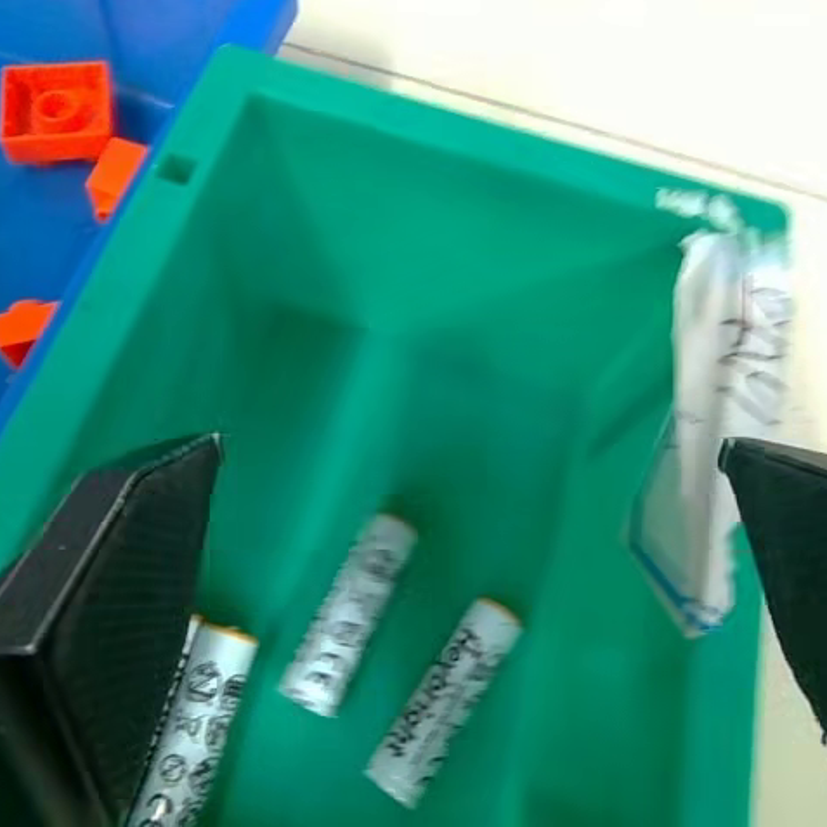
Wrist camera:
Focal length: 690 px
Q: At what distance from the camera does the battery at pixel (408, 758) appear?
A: approx. 6.4 inches
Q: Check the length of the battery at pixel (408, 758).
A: approx. 2.1 inches
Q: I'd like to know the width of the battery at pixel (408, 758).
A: approx. 0.5 inches
